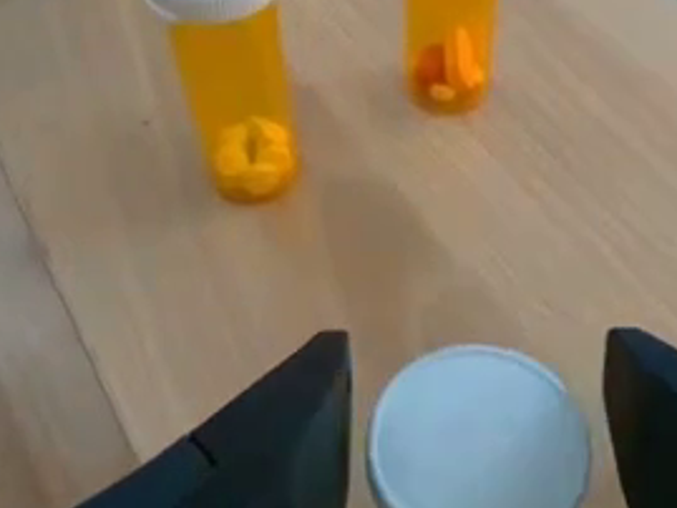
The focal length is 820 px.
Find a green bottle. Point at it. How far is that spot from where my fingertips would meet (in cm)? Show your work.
Where the fingertips would meet: pixel (492, 360), depth ≈ 10.9 cm
Green bottle: pixel (469, 499), depth ≈ 9.1 cm
Ahead = object depth - fingertip depth = 9.1 - 10.9 = -1.8 cm
Right of the fingertips ≈ -0.4 cm
Down from the fingertips ≈ 1.3 cm
Distance = sqrt(ahead^2 + right^2 + down^2) = sqrt((-1.8)^2 + (-0.4)^2 + 1.3^2) = 2.3 cm
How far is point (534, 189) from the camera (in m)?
0.203
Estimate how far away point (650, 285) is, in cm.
18.6
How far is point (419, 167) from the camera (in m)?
0.206
